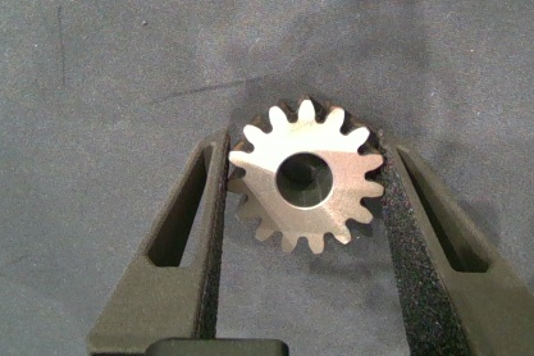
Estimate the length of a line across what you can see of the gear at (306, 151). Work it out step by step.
True span ≈ 3.8 cm
Endpoints: (306, 100), (306, 238)
Span in pixels = 238 − 100 = 138 px
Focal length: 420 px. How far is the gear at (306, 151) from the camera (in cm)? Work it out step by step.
Depth = focal length × true span / span in pixels = 420 × 3.8 / 138 = 11.6 cm
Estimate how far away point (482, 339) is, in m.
0.065
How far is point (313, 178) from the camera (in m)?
0.124
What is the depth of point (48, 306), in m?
0.153
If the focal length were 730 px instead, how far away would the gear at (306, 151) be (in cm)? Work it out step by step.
Depth = focal length × true span / span in pixels = 730 × 3.8 / 138 = 20.1 cm
